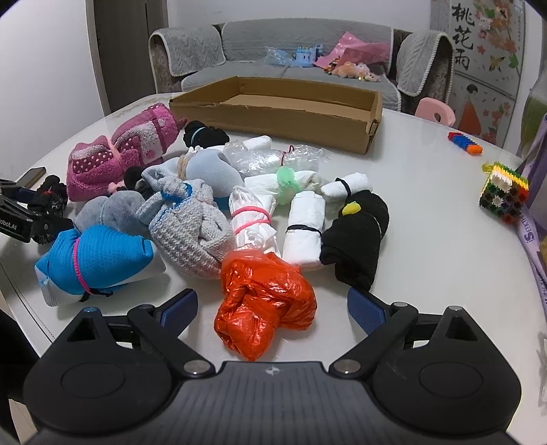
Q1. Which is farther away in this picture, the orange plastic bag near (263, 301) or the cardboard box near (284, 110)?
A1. That's the cardboard box.

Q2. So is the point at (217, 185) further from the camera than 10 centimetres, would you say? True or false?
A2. True.

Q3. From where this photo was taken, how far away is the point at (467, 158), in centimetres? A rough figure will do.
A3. Depth: 30 centimetres.

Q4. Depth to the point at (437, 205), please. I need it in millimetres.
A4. Roughly 214 millimetres.

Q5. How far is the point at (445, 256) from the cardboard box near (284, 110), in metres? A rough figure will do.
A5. About 0.23 metres apart.

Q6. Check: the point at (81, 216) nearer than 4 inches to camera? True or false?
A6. False.

